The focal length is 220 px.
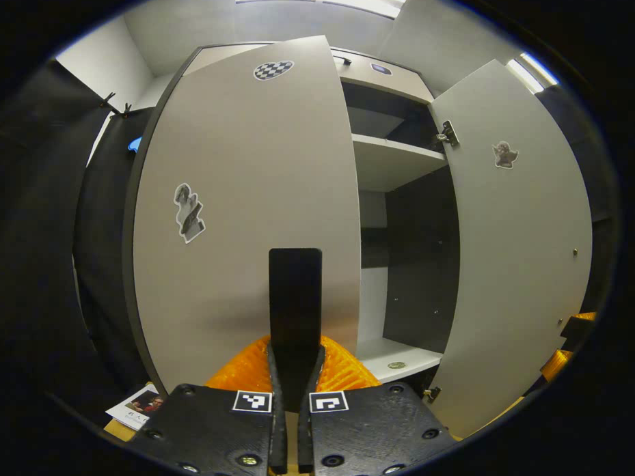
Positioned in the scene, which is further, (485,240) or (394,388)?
(485,240)

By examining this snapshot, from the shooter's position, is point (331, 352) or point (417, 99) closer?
point (331, 352)

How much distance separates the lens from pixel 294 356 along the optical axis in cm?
11.2

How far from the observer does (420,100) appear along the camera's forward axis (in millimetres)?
300

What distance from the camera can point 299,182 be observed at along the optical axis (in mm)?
213

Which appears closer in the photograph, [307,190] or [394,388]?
[394,388]

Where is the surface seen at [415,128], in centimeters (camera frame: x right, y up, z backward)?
(21.5, 26.4, -38.2)

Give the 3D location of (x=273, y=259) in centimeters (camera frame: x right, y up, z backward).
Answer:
(-2.6, -1.4, -12.7)

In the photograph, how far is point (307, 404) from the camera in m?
0.062

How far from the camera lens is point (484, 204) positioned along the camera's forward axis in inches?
9.94

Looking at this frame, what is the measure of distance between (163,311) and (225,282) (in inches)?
3.14

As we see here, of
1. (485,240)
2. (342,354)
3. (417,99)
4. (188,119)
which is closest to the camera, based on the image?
(342,354)

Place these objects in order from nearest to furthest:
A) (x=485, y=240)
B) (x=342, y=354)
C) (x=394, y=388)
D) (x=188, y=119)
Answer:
(x=394, y=388)
(x=342, y=354)
(x=188, y=119)
(x=485, y=240)

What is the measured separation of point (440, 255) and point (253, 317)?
0.351 metres

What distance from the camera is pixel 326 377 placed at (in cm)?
8.9

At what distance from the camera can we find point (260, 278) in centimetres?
19.5

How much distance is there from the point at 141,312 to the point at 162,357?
63 mm

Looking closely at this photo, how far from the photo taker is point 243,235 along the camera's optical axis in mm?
196

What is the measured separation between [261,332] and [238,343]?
0.028m

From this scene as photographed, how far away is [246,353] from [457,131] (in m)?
0.431

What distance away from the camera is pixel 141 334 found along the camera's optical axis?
0.157 metres

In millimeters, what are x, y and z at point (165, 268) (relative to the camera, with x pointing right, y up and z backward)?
(-147, -34, -174)

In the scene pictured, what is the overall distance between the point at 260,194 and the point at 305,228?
2.30 inches
